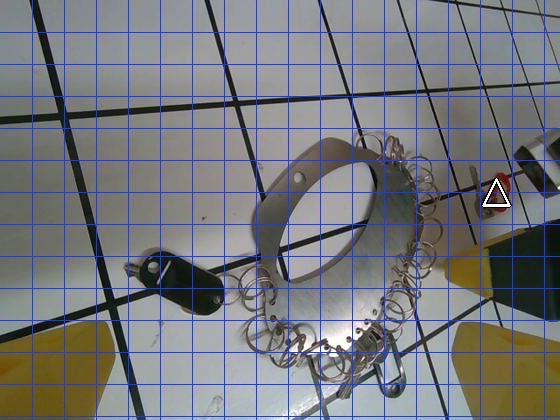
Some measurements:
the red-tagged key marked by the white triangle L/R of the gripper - Right
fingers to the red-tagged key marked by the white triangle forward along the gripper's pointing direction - 247 millimeters
